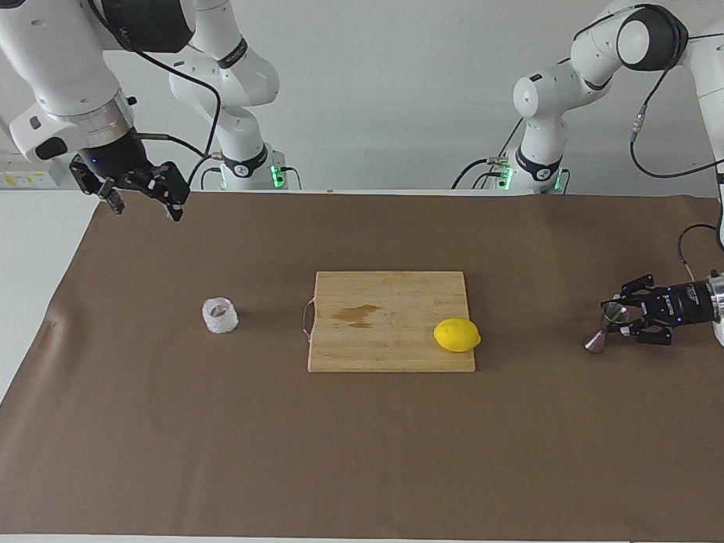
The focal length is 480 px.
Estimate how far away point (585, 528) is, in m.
0.791
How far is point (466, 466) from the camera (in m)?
0.850
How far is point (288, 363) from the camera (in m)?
0.967
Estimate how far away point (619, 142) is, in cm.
190.8
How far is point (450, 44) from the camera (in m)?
1.567
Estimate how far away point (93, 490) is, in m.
0.822
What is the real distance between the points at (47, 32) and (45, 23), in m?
0.008
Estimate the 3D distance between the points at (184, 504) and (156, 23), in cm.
71.6
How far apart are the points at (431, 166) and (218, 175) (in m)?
0.930
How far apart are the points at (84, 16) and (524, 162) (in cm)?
107.2
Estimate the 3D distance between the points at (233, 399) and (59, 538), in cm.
33.6
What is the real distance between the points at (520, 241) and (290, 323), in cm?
57.6
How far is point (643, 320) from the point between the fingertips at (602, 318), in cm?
7.2
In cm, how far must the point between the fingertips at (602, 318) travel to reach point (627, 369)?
13.2
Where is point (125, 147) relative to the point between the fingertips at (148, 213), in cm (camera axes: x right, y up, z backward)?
3.8, 6.2, 13.9
